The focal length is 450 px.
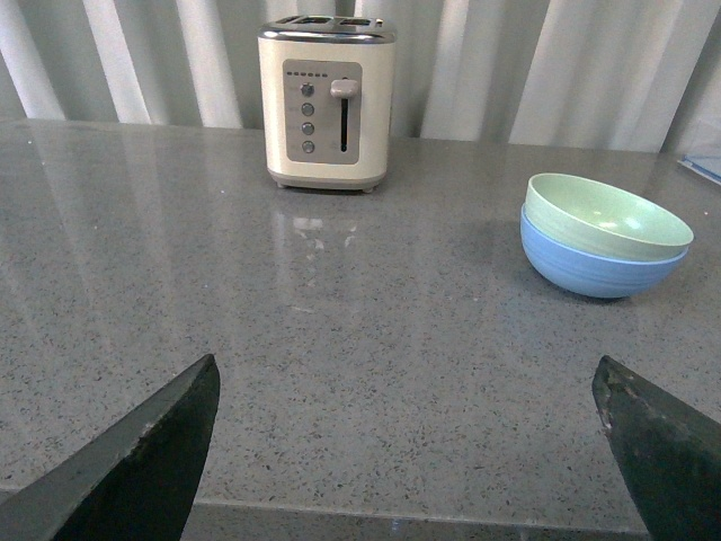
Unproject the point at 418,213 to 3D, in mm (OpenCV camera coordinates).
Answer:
(68, -74, 525)

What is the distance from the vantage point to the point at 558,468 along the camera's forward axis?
244 mm

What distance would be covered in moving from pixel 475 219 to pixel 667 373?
0.258 meters

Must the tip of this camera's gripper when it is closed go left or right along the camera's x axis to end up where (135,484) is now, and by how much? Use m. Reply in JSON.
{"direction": "left", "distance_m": 0.043}

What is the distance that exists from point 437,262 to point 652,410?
351 millimetres

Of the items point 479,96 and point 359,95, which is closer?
point 359,95

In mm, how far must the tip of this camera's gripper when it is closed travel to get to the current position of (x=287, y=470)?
166

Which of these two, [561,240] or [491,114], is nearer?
[561,240]

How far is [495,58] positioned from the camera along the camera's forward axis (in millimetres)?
718

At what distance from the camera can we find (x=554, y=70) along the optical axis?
0.722 metres

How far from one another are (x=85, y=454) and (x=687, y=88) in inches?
38.26

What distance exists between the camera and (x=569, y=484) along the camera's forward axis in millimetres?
236

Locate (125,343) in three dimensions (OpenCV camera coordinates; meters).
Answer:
(-0.167, 0.047, 0.318)

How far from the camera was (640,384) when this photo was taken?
0.087 metres

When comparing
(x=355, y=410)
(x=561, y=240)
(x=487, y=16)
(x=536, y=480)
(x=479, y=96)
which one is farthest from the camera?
(x=479, y=96)

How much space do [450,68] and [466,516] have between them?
2.257ft

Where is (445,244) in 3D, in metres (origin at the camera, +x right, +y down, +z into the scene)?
(0.088, -0.034, 0.462)

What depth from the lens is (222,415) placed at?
267 millimetres

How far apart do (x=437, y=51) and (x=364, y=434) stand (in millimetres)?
652

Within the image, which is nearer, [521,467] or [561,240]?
[521,467]

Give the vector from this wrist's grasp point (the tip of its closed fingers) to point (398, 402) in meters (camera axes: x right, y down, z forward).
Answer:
(0.015, 0.057, 0.178)

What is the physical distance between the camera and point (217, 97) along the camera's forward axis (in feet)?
2.519

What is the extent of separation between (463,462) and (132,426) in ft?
0.688

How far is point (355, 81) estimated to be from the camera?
18.45 inches

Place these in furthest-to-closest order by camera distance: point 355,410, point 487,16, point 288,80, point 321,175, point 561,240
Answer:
point 487,16 > point 321,175 > point 288,80 > point 561,240 > point 355,410

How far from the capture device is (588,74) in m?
0.734

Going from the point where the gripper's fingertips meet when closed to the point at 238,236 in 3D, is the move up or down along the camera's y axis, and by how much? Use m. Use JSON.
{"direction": "up", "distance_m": 0.064}
